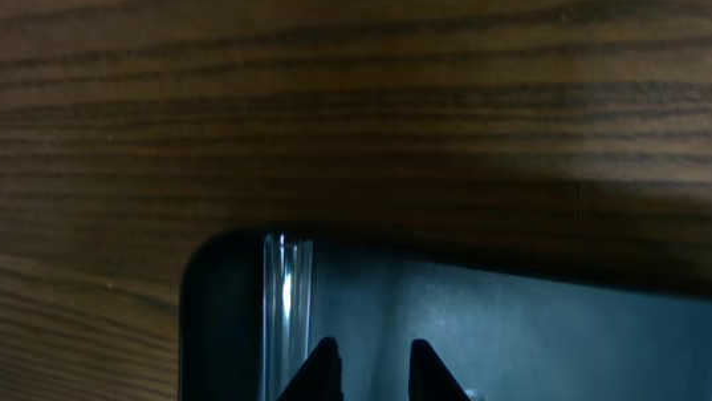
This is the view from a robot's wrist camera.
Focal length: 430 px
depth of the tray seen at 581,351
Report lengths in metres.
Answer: 0.148
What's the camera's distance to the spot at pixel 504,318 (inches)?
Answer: 5.9
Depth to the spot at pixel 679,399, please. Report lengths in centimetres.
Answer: 14.5
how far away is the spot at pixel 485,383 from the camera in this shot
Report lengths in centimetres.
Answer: 15.5
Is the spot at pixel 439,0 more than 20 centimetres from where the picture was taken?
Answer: No.
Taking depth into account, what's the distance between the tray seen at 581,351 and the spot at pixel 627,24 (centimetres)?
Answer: 11.1
